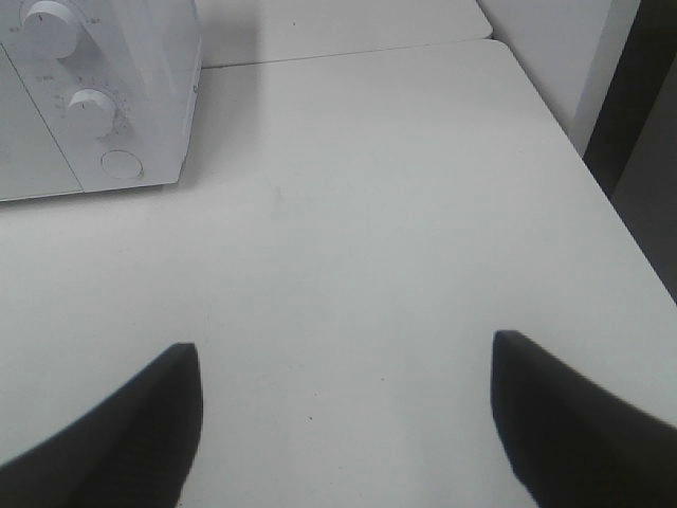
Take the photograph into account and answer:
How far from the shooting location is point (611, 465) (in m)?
0.073

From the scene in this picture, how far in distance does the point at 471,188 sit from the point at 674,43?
1.825ft

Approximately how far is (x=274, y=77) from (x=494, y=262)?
0.387 metres

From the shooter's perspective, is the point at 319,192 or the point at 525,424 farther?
the point at 319,192

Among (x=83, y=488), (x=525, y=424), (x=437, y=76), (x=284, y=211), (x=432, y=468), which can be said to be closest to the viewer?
(x=83, y=488)

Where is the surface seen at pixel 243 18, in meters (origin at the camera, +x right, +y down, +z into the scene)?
(-0.143, -0.325, 0.804)

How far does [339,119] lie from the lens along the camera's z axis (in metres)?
0.619

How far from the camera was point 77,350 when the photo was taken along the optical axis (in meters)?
0.424

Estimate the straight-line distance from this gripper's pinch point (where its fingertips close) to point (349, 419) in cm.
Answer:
27.4

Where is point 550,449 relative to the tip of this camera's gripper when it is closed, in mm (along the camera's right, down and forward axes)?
(32, -1, -22)

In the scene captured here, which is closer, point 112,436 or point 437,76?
point 112,436

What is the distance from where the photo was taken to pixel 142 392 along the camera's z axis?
0.092m

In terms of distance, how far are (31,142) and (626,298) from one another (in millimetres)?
529

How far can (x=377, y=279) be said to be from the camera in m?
0.456

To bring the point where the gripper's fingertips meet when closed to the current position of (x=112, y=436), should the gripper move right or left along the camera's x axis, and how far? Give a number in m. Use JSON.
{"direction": "left", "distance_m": 0.038}

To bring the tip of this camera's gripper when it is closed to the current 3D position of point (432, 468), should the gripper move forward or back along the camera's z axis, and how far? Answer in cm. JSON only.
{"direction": "forward", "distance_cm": 23.3}

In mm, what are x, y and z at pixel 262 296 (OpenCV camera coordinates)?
(-65, 54, 450)

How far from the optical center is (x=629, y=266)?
1.486 feet

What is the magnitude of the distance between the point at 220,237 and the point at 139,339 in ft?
0.390

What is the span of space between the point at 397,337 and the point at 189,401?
0.323m

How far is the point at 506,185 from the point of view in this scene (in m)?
0.528

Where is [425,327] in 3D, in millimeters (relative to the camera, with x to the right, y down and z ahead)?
(69, 75, 422)

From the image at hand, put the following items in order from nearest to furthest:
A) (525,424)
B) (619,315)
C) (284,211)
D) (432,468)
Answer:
(525,424), (432,468), (619,315), (284,211)

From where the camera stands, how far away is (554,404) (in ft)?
0.299

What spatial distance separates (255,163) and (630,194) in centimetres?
90.2

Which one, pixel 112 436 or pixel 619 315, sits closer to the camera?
pixel 112 436

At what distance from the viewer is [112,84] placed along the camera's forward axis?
1.460 ft
